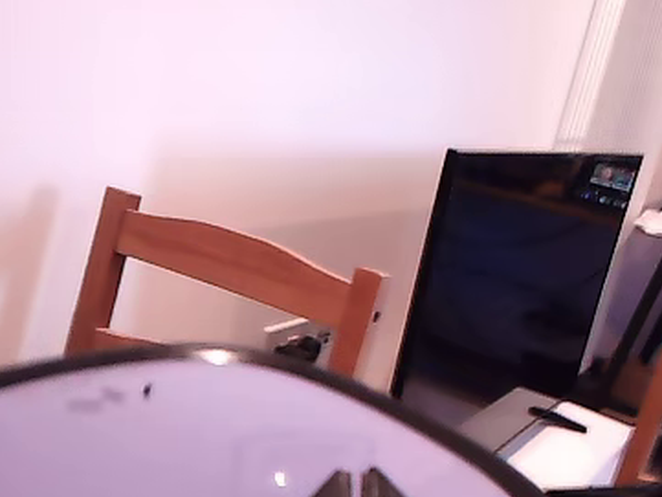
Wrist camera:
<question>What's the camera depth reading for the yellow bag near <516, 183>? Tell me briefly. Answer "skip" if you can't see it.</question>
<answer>skip</answer>
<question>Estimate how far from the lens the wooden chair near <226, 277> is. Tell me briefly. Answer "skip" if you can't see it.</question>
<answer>Measured from the camera, the wooden chair near <226, 277> is 79.0 centimetres away.</answer>
